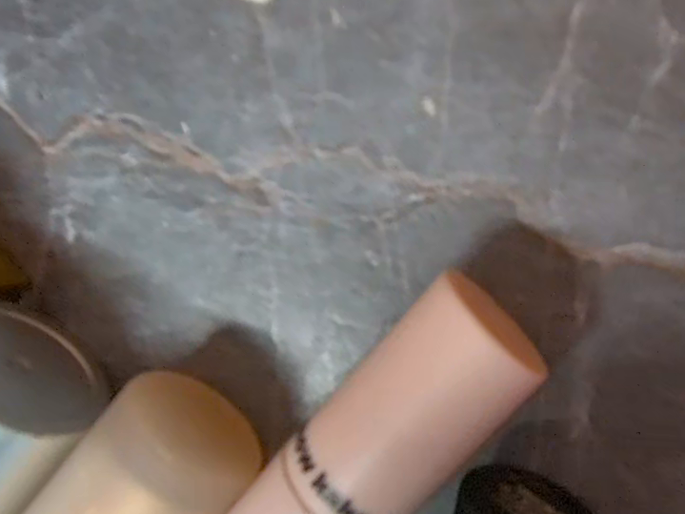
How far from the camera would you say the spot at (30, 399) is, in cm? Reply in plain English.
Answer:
The distance from the camera to the spot at (30, 399) is 9.4 cm.
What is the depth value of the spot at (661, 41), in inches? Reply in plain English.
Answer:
The range from the camera to the spot at (661, 41) is 3.1 in.
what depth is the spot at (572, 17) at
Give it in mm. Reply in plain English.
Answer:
Seen from the camera, the spot at (572, 17) lies at a depth of 83 mm.
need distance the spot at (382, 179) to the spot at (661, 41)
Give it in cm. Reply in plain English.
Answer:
The spot at (382, 179) and the spot at (661, 41) are 4.0 cm apart.
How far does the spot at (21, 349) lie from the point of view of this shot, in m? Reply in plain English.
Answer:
Relative to the camera, the spot at (21, 349) sits at a depth of 0.099 m.
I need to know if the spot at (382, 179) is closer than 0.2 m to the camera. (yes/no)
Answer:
yes
